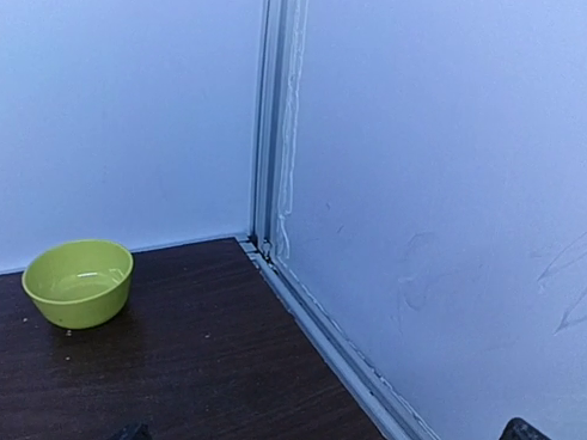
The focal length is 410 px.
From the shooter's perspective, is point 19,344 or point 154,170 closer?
point 19,344

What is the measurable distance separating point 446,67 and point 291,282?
335 mm

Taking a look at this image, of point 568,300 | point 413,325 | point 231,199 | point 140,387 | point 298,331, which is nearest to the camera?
point 568,300

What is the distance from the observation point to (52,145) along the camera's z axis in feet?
1.345

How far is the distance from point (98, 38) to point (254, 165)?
0.857 feet

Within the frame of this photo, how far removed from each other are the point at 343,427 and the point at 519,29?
0.301 metres

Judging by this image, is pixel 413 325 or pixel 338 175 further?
pixel 338 175

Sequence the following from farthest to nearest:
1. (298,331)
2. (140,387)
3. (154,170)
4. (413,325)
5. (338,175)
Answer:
(154,170) → (338,175) → (298,331) → (413,325) → (140,387)

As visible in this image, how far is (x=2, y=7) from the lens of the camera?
1.050ft

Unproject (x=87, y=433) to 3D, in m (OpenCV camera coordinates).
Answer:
(-0.156, 0.156, 0.247)

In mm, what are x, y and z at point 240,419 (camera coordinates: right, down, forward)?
(-42, 150, 281)

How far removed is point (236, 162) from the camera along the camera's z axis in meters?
0.530

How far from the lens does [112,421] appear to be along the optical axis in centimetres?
26.1

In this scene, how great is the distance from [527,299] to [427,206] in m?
0.109

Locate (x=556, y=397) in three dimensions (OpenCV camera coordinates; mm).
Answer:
(161, 109, 196)

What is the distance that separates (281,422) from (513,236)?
21.2 centimetres

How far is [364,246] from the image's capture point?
385mm

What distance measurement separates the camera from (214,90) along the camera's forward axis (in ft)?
1.560

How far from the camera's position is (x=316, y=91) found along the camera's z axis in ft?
1.418

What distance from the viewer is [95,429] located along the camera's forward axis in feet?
0.824

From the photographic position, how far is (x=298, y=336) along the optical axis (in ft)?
1.218

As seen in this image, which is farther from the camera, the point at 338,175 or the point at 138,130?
the point at 138,130

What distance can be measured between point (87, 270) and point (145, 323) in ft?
0.308
